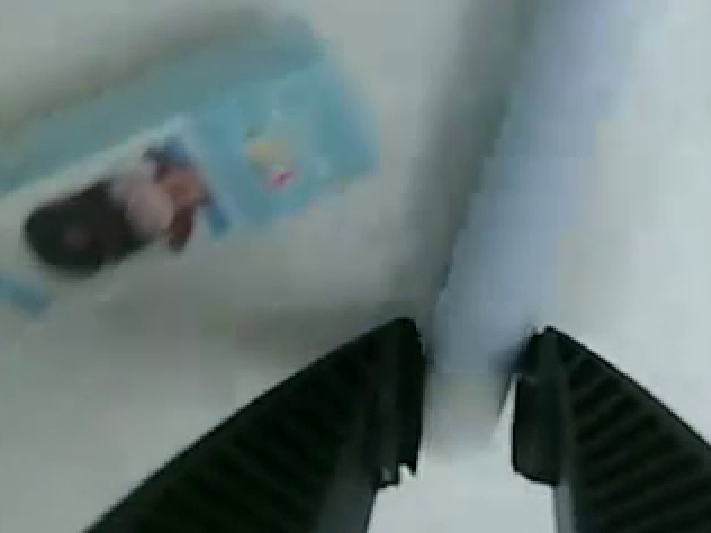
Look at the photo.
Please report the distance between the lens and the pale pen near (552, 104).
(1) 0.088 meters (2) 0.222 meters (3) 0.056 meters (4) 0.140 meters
(4)

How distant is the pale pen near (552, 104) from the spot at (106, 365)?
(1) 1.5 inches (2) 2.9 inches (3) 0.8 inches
(2)

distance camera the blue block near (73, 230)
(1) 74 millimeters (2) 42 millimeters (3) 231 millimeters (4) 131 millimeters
(4)

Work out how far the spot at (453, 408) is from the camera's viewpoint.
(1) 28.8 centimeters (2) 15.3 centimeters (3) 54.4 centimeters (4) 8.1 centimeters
(2)

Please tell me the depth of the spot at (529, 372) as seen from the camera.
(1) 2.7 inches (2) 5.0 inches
(2)

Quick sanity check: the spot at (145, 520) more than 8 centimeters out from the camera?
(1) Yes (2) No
(1)

